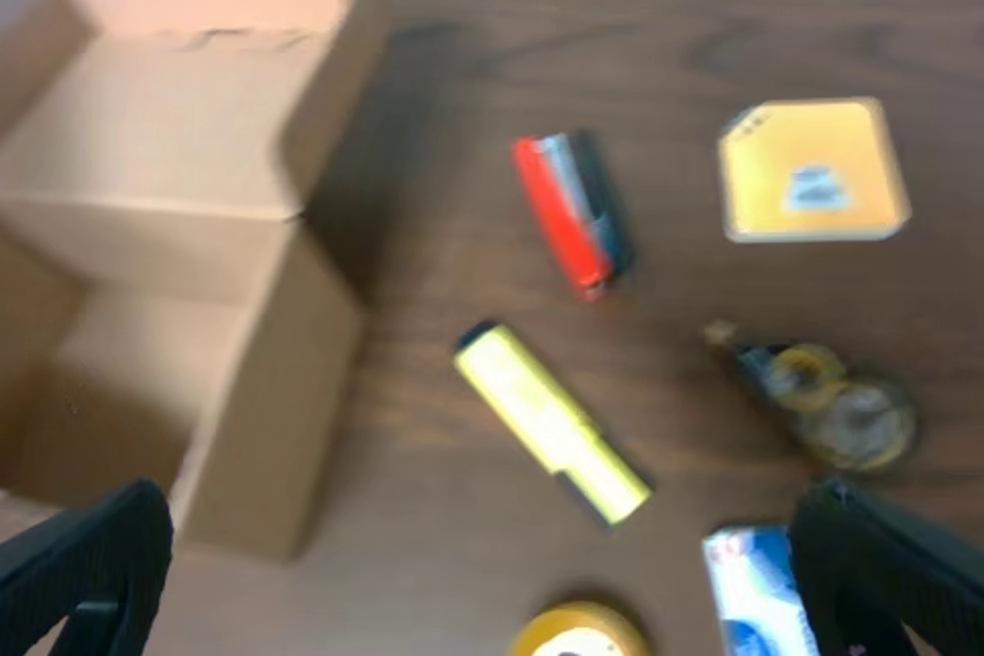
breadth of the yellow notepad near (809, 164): 9.0 cm
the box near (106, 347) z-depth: 38.6 cm
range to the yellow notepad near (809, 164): 34.6 cm
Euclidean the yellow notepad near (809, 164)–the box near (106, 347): 40.7 cm
